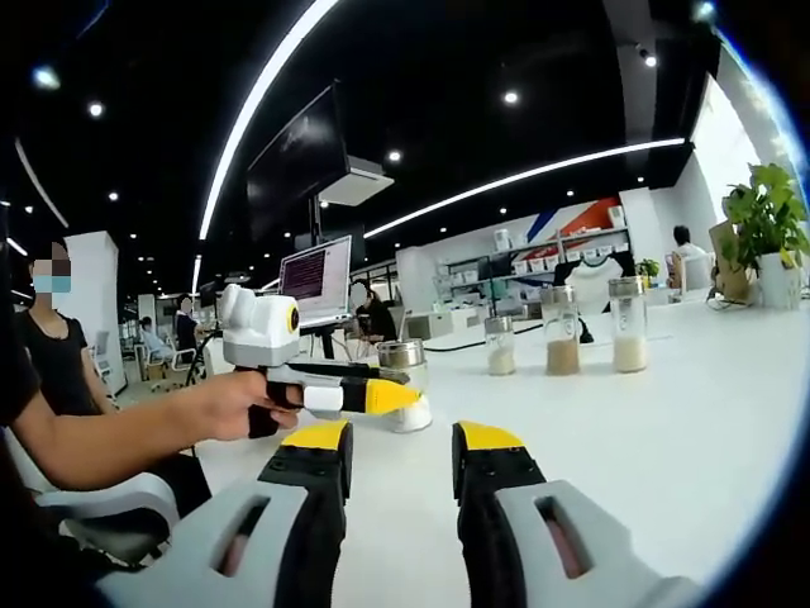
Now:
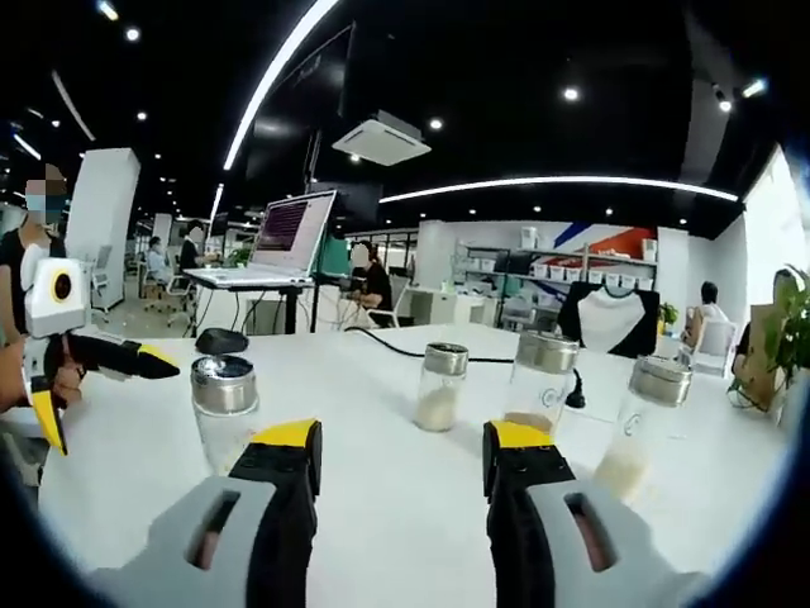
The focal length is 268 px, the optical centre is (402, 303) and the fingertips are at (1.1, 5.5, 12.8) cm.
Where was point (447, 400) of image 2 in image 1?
[508, 349]
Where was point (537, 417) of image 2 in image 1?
[566, 342]
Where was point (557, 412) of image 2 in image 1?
[576, 341]
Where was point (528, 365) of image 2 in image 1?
[550, 304]
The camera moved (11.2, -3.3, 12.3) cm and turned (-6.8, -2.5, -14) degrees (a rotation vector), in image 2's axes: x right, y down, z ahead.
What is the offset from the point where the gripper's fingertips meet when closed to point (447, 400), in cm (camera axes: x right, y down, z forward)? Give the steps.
Same point in image 1: (508, 349)
Lens distortion: too large to triangulate
Estimated depth ≈ 24.8 cm
Right of the camera ≈ 4.4 cm
Down from the camera ≈ 9.5 cm
From the fingertips = (right, down, depth) − fingertips = (4.4, 9.5, 24.8) − (1.1, 5.5, 12.8) = (3.3, 4.0, 12.0) cm
Would the fingertips close on that exact spot? no
